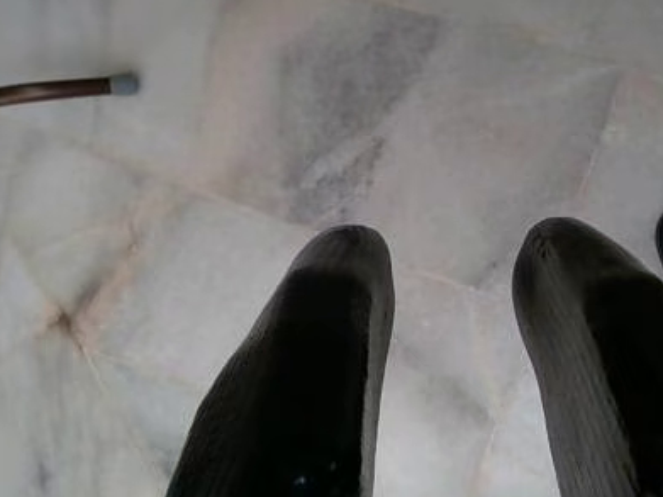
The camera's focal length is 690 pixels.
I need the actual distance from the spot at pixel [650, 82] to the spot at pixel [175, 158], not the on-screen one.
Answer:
Around 53.3 centimeters
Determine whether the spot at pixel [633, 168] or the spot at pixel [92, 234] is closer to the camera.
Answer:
The spot at pixel [633, 168]
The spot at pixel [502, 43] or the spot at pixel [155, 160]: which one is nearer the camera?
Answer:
The spot at pixel [502, 43]
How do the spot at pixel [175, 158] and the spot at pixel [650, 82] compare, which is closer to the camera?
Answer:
The spot at pixel [650, 82]
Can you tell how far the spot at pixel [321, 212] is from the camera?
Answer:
Around 75.8 centimeters
